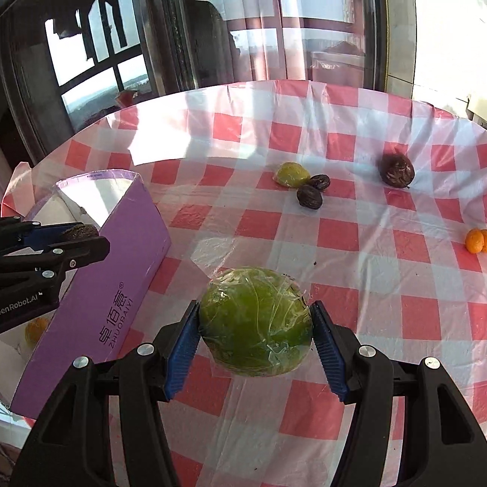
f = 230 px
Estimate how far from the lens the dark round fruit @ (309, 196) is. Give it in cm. Maybe 32.2cm.
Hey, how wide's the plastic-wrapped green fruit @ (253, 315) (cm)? Close to 5.1cm.
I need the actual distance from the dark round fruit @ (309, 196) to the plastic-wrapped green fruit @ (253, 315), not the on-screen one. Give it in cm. Roughly 26.4cm in a straight line.
